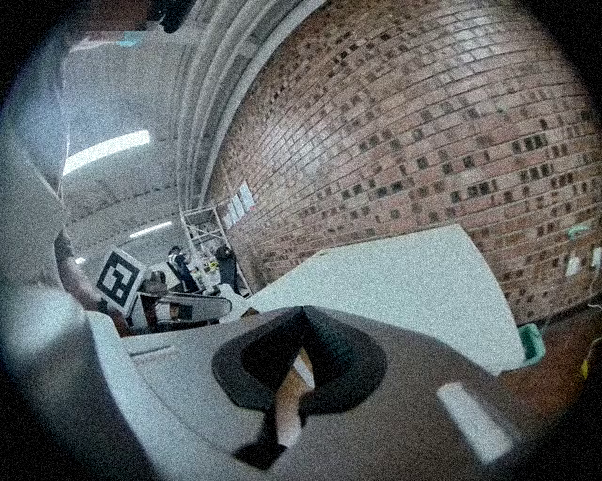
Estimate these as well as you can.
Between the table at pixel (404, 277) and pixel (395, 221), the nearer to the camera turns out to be the table at pixel (404, 277).
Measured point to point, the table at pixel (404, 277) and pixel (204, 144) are 297 centimetres apart.
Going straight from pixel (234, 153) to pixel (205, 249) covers 197 centimetres.
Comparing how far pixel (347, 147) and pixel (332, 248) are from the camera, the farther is pixel (332, 248).
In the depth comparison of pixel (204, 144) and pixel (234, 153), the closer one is pixel (234, 153).
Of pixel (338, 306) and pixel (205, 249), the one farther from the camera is pixel (205, 249).
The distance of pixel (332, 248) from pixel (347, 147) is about 61 centimetres.
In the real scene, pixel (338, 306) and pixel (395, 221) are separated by 53 centimetres, point to point.
